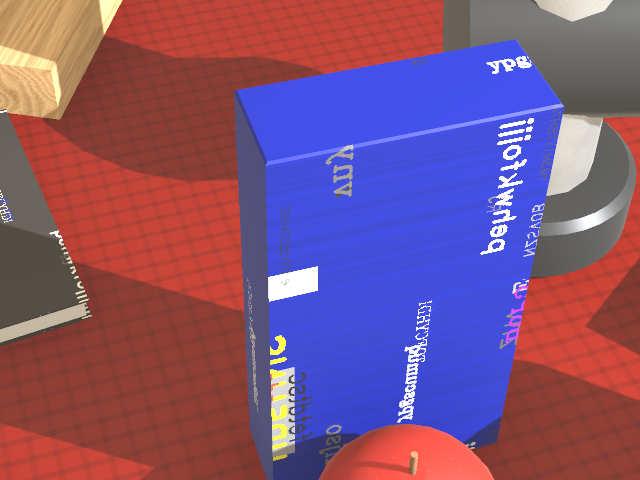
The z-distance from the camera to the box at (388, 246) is 387 millimeters.
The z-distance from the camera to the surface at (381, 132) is 356 millimeters.
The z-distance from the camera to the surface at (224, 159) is 614 millimeters.
